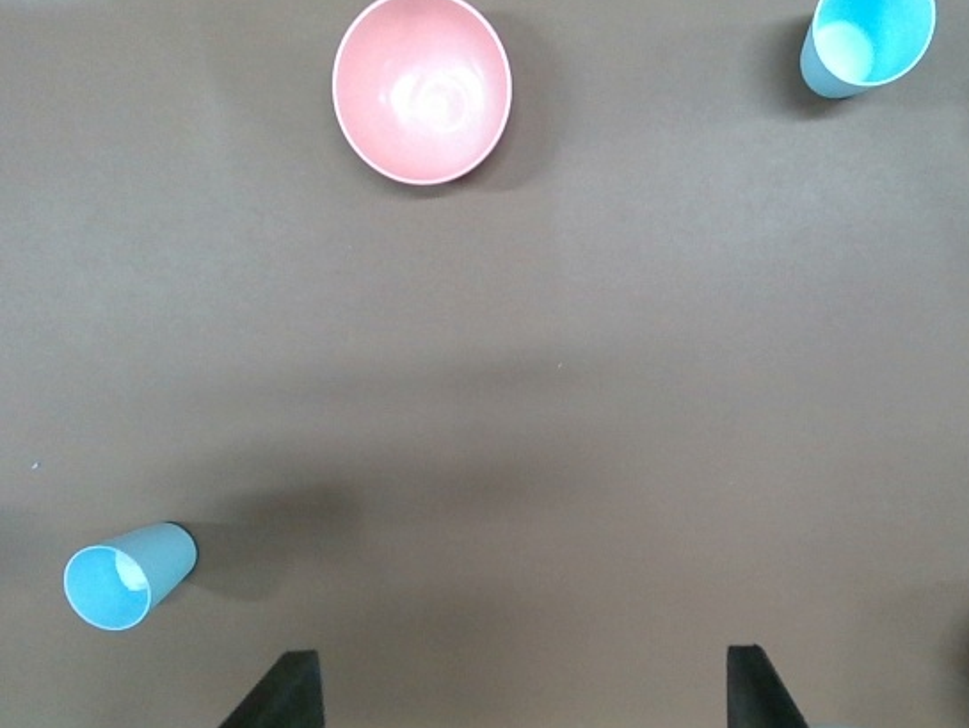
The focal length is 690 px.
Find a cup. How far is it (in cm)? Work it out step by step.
Position in the image: (116, 579)
Edge pixels: (119, 536), (145, 615)
Size in pixels = √((145 - 119)² + (615 - 536)²) = 83 px
Actual size ≈ 7.3 cm
Distance from the camera = focal length · actual size / size in pixels = 690 · 7.3 / 83 = 60.7 cm
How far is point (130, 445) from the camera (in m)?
0.638
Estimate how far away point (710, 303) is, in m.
0.563
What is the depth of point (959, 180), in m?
0.527
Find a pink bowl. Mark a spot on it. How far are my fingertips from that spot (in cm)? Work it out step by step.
Where the fingertips would meet: pixel (527, 655), depth ≈ 16.4 cm
Pink bowl: pixel (420, 73), depth ≈ 53.3 cm
Ahead = object depth - fingertip depth = 53.3 - 16.4 = 36.9 cm
Right of the fingertips ≈ -10.8 cm
Down from the fingertips ≈ -31.8 cm
Straight-line distance = √(ahead² + right² + down²) = √(36.9² + (-10.8)² + (-31.8)²) = 49.9 cm
